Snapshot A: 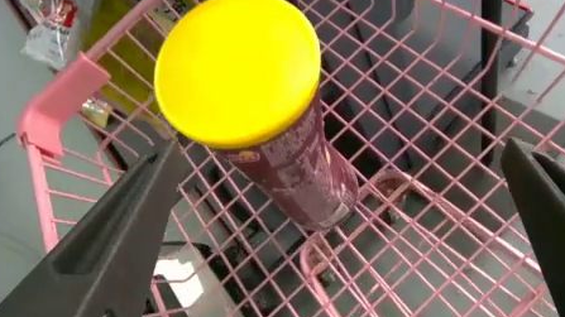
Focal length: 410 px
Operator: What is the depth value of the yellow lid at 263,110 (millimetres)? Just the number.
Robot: 160
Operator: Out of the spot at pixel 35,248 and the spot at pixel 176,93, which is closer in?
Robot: spot at pixel 176,93
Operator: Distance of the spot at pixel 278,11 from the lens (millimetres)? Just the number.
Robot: 173
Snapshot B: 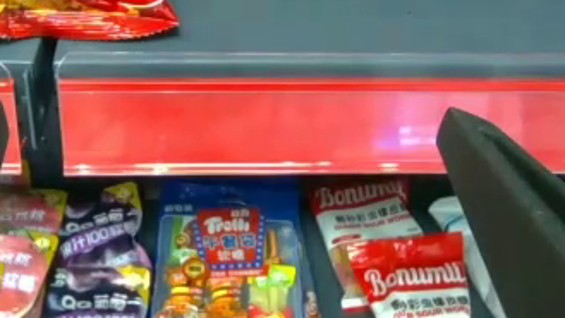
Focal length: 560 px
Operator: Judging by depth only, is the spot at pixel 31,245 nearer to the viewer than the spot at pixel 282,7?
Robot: No
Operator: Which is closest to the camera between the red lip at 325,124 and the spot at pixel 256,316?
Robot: red lip at 325,124
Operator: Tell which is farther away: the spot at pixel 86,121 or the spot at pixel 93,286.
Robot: spot at pixel 93,286
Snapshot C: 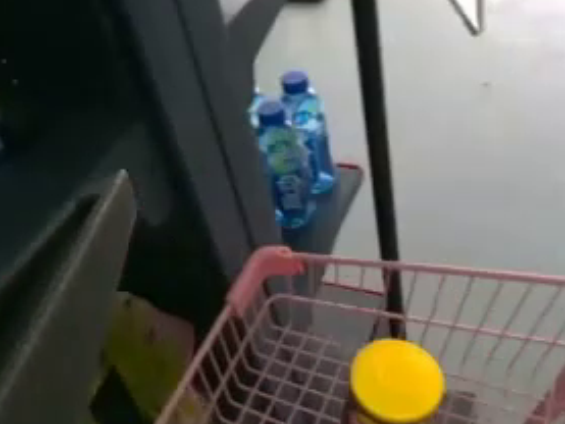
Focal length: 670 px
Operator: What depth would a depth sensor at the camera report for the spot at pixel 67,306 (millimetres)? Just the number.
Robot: 96
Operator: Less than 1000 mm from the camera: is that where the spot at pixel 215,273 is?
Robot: Yes
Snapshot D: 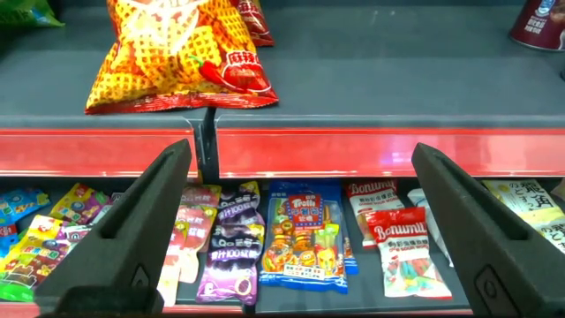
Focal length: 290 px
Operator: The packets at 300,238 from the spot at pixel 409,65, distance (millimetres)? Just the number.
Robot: 312
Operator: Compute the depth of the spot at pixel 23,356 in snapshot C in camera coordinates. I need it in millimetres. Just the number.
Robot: 83
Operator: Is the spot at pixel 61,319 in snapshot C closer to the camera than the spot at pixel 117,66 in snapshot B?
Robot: Yes
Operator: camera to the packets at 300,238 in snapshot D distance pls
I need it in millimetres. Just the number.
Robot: 473
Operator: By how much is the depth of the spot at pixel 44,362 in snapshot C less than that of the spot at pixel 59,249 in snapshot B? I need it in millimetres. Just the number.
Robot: 405
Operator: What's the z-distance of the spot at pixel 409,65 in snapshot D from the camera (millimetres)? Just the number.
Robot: 260
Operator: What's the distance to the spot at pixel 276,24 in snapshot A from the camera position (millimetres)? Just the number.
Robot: 171
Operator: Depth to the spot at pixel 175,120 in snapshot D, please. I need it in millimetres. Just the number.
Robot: 199
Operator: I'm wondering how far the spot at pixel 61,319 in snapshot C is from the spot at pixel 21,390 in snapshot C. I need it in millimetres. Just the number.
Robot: 14
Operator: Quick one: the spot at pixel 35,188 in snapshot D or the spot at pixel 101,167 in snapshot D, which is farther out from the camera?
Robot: spot at pixel 35,188 in snapshot D
